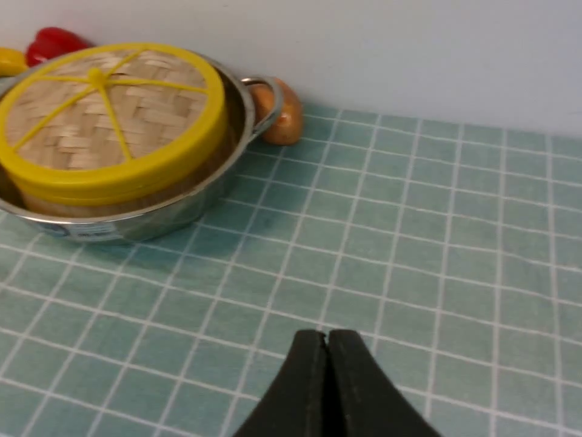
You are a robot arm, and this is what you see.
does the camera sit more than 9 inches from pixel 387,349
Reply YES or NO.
YES
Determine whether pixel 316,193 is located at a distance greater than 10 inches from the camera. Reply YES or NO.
YES
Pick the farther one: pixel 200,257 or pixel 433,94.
Pixel 433,94
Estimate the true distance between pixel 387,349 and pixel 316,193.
7.7 inches
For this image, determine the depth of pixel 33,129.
20.2 inches
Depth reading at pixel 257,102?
23.2 inches
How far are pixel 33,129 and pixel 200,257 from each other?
7.5 inches
